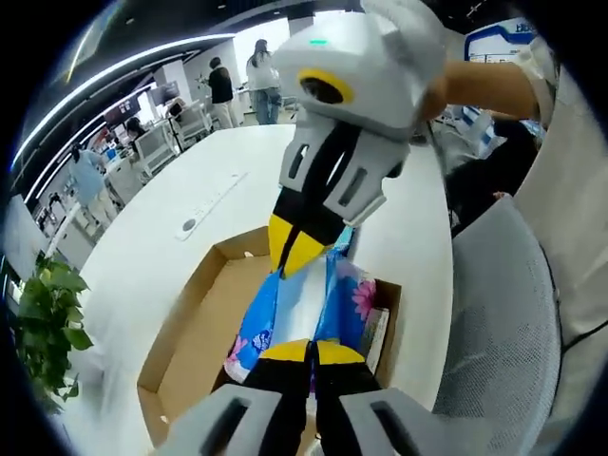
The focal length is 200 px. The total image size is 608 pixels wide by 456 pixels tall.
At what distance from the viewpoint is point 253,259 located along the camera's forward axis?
0.283 metres

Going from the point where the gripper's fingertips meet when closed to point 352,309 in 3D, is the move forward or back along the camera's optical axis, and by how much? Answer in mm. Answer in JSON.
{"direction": "forward", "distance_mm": 32}

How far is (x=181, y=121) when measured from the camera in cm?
203.3

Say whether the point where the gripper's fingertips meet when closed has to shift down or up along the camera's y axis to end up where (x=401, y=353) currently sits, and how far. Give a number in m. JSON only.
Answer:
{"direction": "down", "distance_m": 0.100}

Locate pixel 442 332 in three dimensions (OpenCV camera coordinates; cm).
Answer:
(19.8, 13.0, 24.2)

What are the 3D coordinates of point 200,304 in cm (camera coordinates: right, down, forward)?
(-18.8, 9.5, 28.8)

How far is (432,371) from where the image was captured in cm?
20.9

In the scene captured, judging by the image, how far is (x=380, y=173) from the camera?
0.110m

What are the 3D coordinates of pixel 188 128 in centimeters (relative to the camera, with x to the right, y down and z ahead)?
(-187.7, -178.9, 218.5)

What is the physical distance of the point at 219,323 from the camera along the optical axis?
0.729ft

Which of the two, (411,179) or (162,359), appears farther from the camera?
(411,179)

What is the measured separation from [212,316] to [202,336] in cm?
3.3

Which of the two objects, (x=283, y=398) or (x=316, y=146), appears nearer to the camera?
(x=283, y=398)

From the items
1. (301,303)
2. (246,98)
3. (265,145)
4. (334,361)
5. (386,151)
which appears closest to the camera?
(334,361)

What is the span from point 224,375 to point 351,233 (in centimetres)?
30.4

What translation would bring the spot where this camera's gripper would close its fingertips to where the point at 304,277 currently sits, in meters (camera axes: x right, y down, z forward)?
(-0.004, -0.027, 0.030)

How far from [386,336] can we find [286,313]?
12.7cm

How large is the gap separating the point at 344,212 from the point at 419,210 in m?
0.360

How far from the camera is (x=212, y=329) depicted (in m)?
0.223

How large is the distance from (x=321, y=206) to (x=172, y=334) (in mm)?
304

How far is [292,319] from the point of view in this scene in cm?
13.7

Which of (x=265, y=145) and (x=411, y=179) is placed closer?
(x=411, y=179)

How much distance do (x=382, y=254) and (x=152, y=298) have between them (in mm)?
478

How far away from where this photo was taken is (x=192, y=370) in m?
0.184

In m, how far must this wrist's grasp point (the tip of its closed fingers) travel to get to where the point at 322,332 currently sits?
0.010

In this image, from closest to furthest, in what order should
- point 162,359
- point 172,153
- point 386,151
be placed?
point 386,151 → point 162,359 → point 172,153

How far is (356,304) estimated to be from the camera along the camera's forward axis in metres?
0.160
